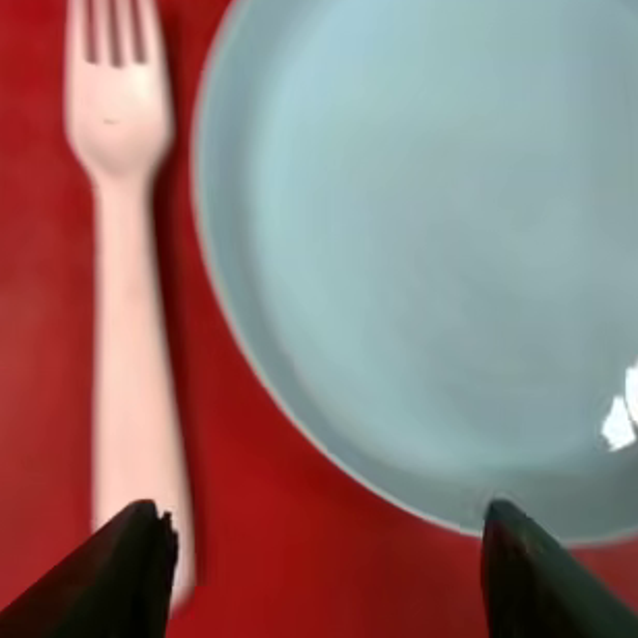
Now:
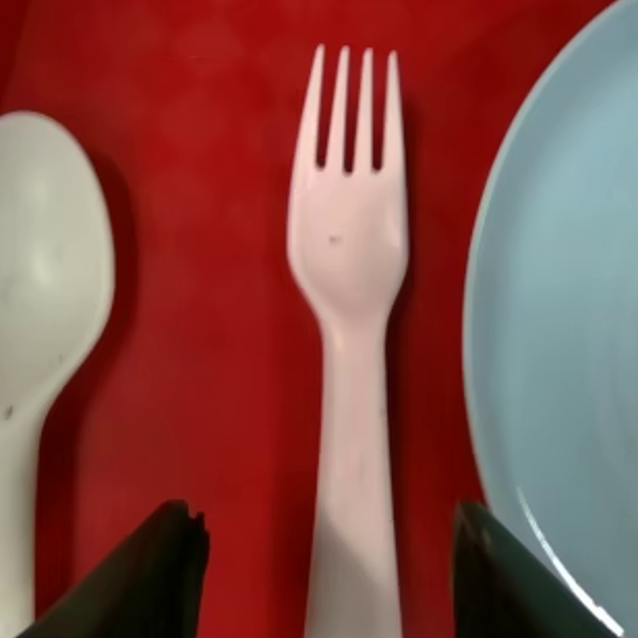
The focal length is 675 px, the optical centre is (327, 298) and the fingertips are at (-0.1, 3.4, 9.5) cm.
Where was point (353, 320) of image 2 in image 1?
[123, 182]
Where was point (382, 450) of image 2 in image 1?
[150, 276]
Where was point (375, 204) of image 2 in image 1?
[141, 90]
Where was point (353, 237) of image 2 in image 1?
[124, 118]
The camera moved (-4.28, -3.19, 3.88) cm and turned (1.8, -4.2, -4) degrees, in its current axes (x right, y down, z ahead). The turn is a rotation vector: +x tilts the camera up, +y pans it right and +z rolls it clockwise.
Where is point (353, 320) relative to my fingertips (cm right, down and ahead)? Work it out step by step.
In image 1: (123, 182)
Lens distortion: small
Without the rotation = (123, 182) rotated by (-1.8, 4.2, 4) degrees = (184, 194)
Shift in x = 184 - 353 = -169 px
Pixels from centre = 184 - 327 = -143 px
Depth = (focal length · move right - pixels from centre · move ahead) / shift = (675 · (-4.28) - (-143) · 3.88) / (-169) = (-2889 - (-554.84)) / (-169) = -2334.16 / (-169) = 13.8 cm
Right of the camera = (x - centre x) · depth / focal length = (353 - 327) · 13.8 / 675 = 0.5 cm
Down from the camera = (y - centre y) · depth / focal length = (320 - 298) · 13.8 / 675 = 0.4 cm
Offset = (right, down, depth) - fingertips = (0.5, 0.4, 13.8) - (-0.1, 3.4, 9.5) = (0.6, -3.0, 4.3) cm
Between the fingers? no
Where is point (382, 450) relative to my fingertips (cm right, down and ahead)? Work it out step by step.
In image 1: (150, 276)
Lens distortion: small
Without the rotation = (150, 276) rotated by (-1.8, 4.2, 4) degrees = (203, 287)
Shift in x = 203 - 382 = -179 px
Pixels from centre = 203 - 327 = -124 px
Depth = (focal length · move right - pixels from centre · move ahead) / shift = (675 · (-4.28) - (-124) · 3.88) / (-179) = (-2889 - (-481.12)) / (-179) = -2407.88 / (-179) = 13.5 cm
Right of the camera = (x - centre x) · depth / focal length = (382 - 327) · 13.5 / 675 = 1.1 cm
Down from the camera = (y - centre y) · depth / focal length = (450 - 298) · 13.5 / 675 = 3.0 cm
Offset = (right, down, depth) - fingertips = (1.1, 3.0, 13.5) - (-0.1, 3.4, 9.5) = (1.2, -0.4, 4.0) cm
Between the fingers? no
